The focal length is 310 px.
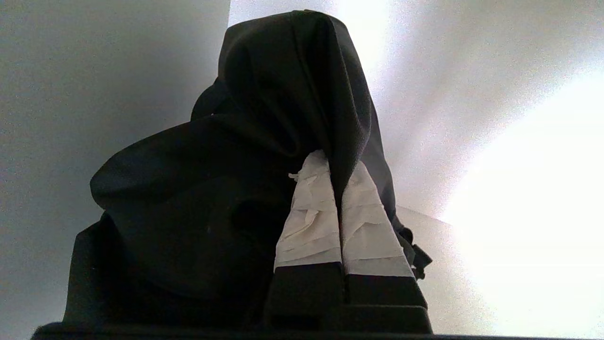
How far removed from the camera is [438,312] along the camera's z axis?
0.369 meters

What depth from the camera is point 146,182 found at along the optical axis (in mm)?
122

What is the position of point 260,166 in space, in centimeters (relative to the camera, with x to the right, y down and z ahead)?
(-1.7, -0.3, 12.2)

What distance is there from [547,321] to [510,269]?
74mm

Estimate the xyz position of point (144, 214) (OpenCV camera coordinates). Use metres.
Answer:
(-0.063, 0.016, 0.120)

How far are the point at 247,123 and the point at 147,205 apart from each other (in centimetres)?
5.2

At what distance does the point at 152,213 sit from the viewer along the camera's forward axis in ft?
0.392

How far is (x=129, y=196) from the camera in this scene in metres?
0.122

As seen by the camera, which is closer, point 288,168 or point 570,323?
point 288,168

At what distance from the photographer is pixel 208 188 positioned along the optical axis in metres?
0.120

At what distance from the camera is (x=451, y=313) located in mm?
367

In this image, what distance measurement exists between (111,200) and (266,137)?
0.068 m

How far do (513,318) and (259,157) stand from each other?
42.5 centimetres

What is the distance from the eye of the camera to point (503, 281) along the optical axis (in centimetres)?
41.9

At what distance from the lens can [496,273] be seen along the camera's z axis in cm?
42.7
